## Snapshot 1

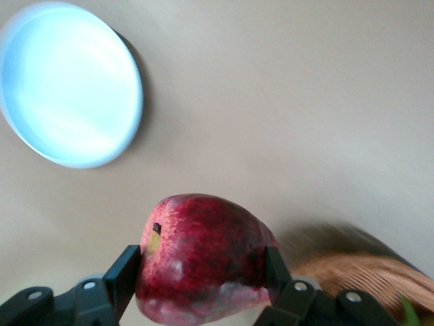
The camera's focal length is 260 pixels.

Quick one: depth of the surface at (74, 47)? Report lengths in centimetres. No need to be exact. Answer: 34
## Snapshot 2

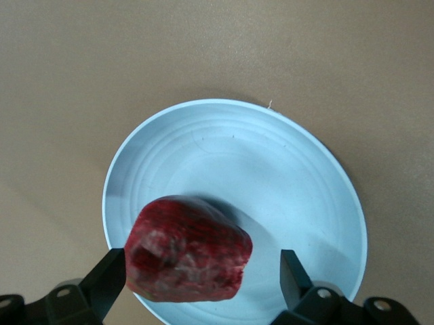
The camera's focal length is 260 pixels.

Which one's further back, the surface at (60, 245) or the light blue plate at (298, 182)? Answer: surface at (60, 245)
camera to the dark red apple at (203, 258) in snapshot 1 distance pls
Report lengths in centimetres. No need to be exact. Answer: 13
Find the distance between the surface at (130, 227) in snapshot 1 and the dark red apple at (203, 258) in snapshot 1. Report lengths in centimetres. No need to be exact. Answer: 30
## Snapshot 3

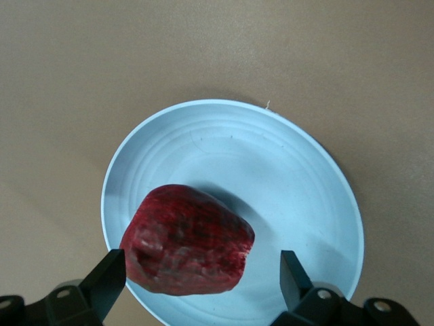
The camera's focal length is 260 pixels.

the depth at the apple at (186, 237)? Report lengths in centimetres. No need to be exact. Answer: 15
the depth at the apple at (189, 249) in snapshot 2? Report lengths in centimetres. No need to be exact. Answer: 14
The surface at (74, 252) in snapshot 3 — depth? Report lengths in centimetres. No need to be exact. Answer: 27
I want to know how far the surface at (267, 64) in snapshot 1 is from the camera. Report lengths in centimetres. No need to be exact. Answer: 32
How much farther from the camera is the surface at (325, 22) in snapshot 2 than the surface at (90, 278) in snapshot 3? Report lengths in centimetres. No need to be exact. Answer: 5
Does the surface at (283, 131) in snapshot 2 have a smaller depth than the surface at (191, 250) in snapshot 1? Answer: no
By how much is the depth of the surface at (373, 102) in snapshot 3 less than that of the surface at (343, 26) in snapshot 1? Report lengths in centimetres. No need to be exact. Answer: 14
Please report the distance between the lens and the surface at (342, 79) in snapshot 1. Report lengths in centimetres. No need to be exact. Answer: 32
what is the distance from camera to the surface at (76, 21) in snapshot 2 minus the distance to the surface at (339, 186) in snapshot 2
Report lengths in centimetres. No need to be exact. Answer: 5
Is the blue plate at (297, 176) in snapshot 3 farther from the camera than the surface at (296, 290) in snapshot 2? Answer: yes
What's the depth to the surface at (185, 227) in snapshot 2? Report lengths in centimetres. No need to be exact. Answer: 15
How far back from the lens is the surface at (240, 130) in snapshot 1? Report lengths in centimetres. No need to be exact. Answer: 35
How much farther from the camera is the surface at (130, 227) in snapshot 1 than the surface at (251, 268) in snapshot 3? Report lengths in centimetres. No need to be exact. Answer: 19
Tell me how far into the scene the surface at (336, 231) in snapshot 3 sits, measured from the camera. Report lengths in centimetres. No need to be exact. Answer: 18
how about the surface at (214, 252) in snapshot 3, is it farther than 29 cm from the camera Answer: no
